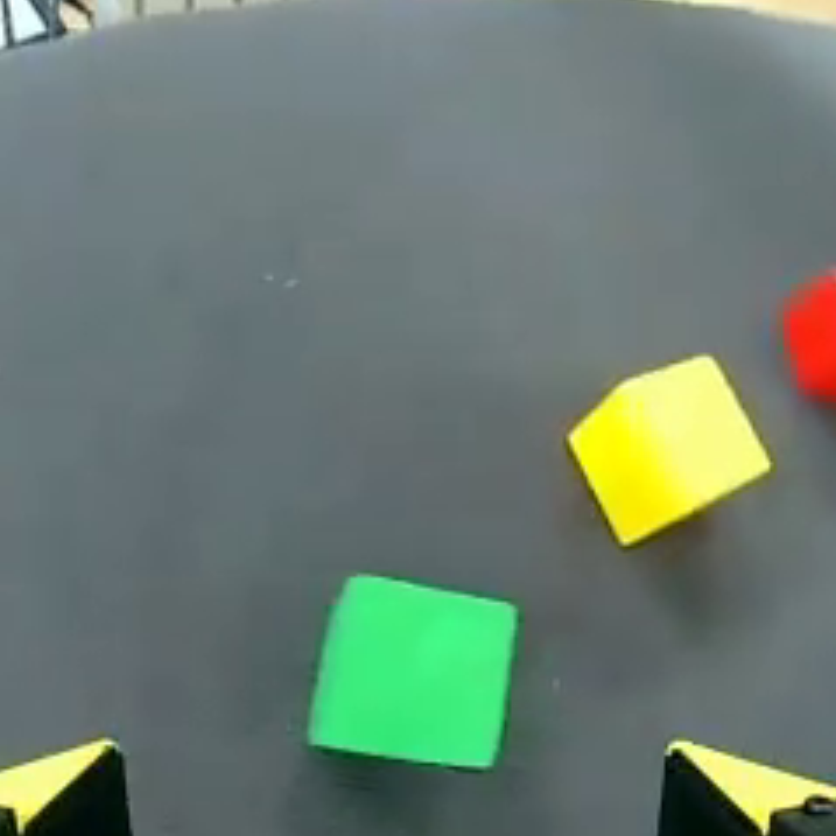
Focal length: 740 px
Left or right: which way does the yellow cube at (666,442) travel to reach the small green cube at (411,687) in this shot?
left
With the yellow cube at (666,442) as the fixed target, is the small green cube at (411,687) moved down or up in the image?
up
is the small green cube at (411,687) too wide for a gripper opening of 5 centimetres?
no
